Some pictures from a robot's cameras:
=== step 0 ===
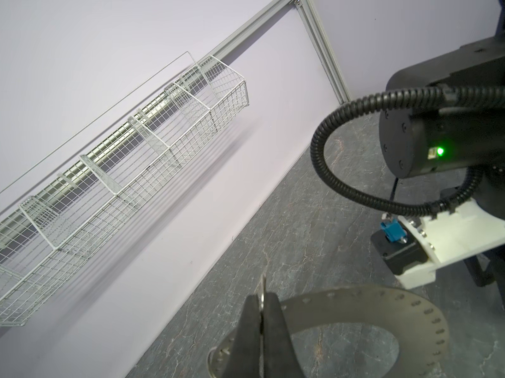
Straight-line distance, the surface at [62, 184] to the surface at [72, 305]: 0.255 m.
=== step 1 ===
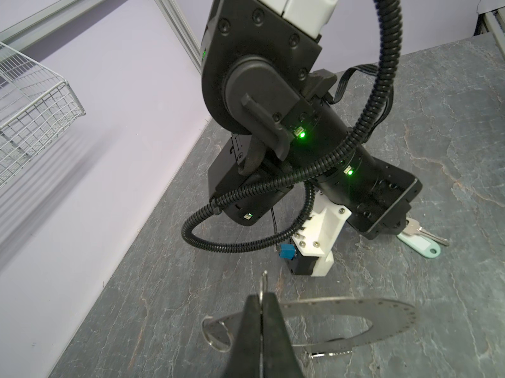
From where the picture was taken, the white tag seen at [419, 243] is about 0.256 m away.
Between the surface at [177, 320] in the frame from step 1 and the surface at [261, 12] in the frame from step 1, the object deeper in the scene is the surface at [177, 320] in the frame from step 1.
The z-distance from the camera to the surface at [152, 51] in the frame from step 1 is 0.615 m.
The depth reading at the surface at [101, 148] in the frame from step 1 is 0.518 m.
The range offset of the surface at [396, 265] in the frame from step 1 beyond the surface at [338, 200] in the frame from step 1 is 0.050 m.
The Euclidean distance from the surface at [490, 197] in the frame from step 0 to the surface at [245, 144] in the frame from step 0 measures 0.560 m.
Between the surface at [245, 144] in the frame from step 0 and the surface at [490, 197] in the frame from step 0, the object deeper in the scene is the surface at [245, 144] in the frame from step 0.
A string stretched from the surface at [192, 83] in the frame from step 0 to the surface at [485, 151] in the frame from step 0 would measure 0.556 m.
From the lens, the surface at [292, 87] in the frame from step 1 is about 0.121 m away.
